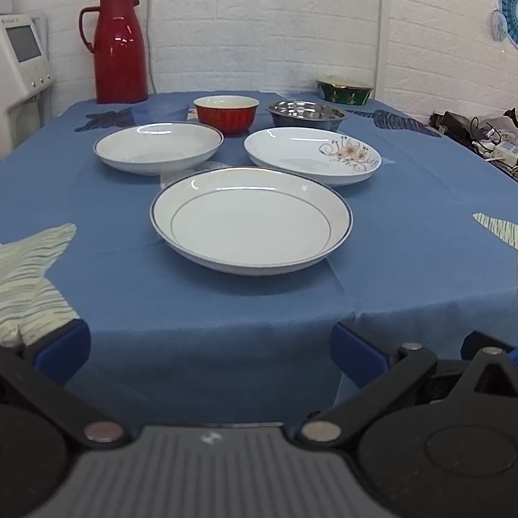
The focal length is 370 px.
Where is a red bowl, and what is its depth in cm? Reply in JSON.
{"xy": [227, 113], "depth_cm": 55.1}
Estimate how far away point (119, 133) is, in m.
0.53
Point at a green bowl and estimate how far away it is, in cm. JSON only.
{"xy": [344, 91], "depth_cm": 85.9}
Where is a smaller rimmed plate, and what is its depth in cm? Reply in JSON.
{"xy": [159, 148], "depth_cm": 52.3}
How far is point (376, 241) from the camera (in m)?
0.33
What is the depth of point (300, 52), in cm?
94.9
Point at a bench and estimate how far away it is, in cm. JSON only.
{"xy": [253, 330], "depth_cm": 24.4}
